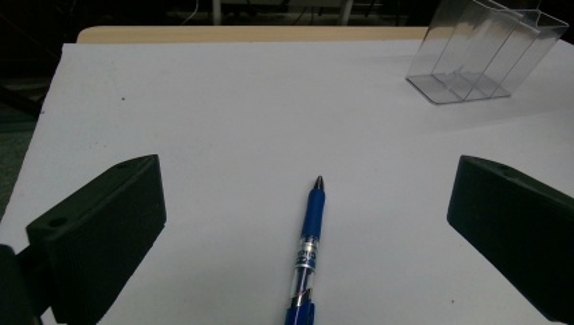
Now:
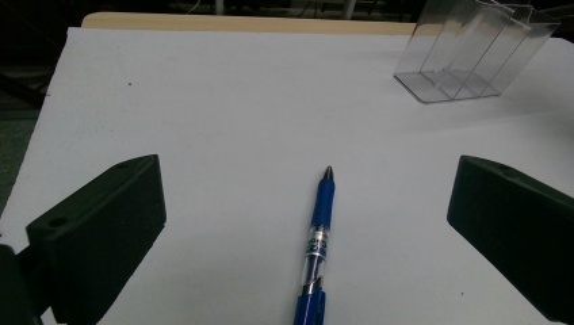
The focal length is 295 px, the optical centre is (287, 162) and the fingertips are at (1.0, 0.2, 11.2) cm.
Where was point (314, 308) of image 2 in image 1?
[303, 320]
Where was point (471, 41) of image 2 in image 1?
[482, 44]
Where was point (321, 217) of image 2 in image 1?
[311, 228]
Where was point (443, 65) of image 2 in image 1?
[454, 68]
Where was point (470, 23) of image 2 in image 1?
[480, 27]
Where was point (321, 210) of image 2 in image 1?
[311, 221]
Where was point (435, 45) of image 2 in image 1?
[446, 48]
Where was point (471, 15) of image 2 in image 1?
[481, 19]
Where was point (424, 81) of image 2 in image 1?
[435, 84]
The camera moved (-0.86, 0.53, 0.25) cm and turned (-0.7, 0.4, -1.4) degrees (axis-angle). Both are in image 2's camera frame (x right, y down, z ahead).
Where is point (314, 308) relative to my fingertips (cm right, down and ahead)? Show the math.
Match in image 1: (303, 320)
Lens distortion: small
Without the rotation = (303, 320) rotated by (0.7, -0.4, 1.4) degrees = (297, 316)
Shift in x = 297 - 314 = -17 px
Pixels from centre = 297 - 287 = 10 px
Depth = (focal length · move right - pixels from centre · move ahead) / shift = (295 · (-0.86) - 10 · 0.25) / (-17) = (-253.7 - 2.5) / (-17) = -256.2 / (-17) = 15.1 cm
Right of the camera = (x - centre x) · depth / focal length = (314 - 287) · 15.1 / 295 = 1.4 cm
Down from the camera = (y - centre y) · depth / focal length = (308 - 162) · 15.1 / 295 = 7.5 cm
From the fingertips = (right, down, depth) - fingertips = (1.4, 7.5, 15.1) - (1.0, 0.2, 11.2) = (0.4, 7.3, 3.9) cm
Is that point where the fingertips would close? no
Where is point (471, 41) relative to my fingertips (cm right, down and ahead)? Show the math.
Match in image 1: (482, 44)
Lens distortion: too large to triangulate
Depth ≈ 26.9 cm
Right of the camera ≈ 17.0 cm
Down from the camera ≈ -11.2 cm
From the fingertips = (right, down, depth) - fingertips = (17.0, -11.2, 26.9) - (1.0, 0.2, 11.2) = (16.0, -11.4, 15.7) cm
Is that point where the fingertips would close? no
